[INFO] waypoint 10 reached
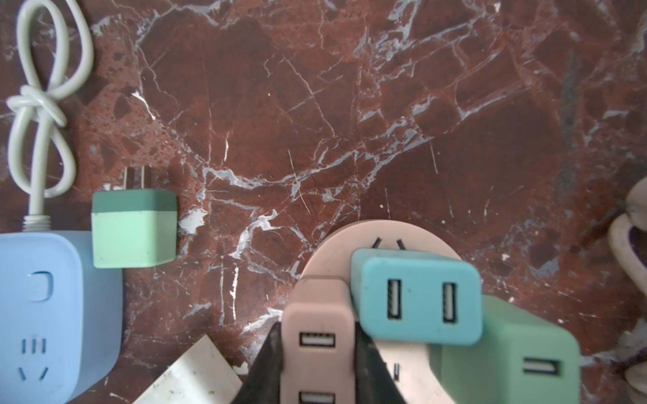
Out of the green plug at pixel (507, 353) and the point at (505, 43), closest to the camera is the green plug at pixel (507, 353).
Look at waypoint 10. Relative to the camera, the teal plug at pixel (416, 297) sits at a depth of 3.0 inches.
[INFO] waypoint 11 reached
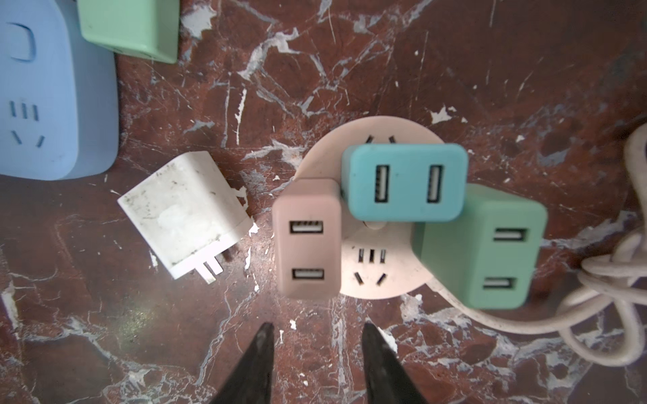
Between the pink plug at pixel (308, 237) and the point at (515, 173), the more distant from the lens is the point at (515, 173).
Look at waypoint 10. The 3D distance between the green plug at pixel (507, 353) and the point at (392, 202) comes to 3.6 inches.
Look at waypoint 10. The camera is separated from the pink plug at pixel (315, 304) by 3.2 inches.
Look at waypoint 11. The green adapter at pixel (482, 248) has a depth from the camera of 3.2 inches.
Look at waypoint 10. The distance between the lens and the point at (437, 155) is 6.0 inches.
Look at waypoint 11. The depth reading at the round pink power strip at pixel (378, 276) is 5.4 inches.
